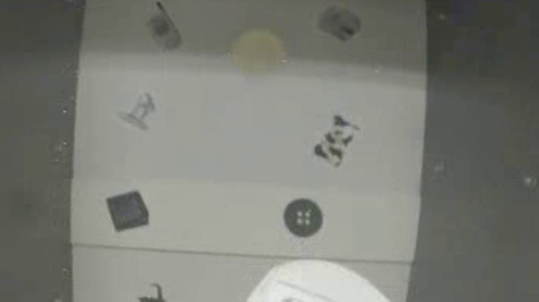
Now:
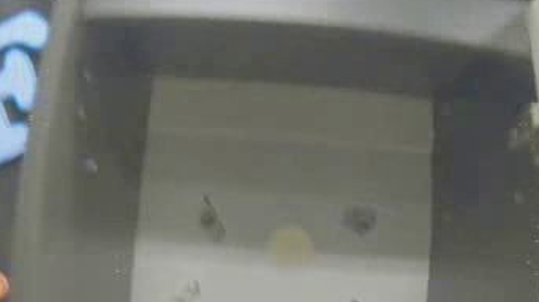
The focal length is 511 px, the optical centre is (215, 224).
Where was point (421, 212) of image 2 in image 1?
[412, 23]
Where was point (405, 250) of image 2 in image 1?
[396, 61]
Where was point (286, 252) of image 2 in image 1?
[254, 59]
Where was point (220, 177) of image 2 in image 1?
out of view
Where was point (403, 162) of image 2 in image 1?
out of view
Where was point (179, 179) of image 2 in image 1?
out of view
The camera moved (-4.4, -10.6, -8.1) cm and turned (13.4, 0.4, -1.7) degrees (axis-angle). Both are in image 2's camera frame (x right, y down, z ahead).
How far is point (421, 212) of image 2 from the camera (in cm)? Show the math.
Same point in image 1: (412, 23)
Lens distortion: too large to triangulate
Estimated depth ≈ 58.4 cm
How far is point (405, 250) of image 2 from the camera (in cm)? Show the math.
Same point in image 1: (396, 61)
Lens distortion: too large to triangulate
Estimated depth ≈ 57.9 cm
